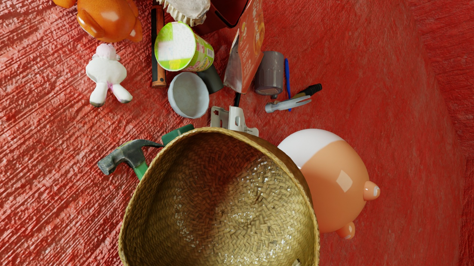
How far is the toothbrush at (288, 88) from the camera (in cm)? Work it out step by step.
Opposite edges: (285, 58), (290, 111)
True size across the line of sight ≈ 17.0 cm
Size in the image = sqrt((290 - 285)^2 + (111 - 58)^2) = 53 px
Focal length ≈ 340 px
Distance = focal length * true size / size in the image = 340 * 17.0 / 53 = 109.1 cm
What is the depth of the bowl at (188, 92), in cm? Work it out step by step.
Opposite edges: (189, 71), (189, 118)
True size across the line of sight ≈ 10.4 cm
Size in the image = 118 - 71 = 47 px
Distance = focal length * true size / size in the image = 340 * 10.4 / 47 = 75.2 cm
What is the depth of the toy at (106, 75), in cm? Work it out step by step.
Opposite edges: (111, 44), (119, 102)
True size across the line of sight ≈ 11.0 cm
Size in the image = sqrt((119 - 111)^2 + (102 - 44)^2) = 59 px
Distance = focal length * true size / size in the image = 340 * 11.0 / 59 = 63.4 cm
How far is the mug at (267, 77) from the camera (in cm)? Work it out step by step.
Opposite edges: (277, 51), (272, 98)
True size across the line of sight ≈ 13.7 cm
Size in the image = sqrt((277 - 272)^2 + (98 - 51)^2) = 47 px
Distance = focal length * true size / size in the image = 340 * 13.7 / 47 = 99.1 cm
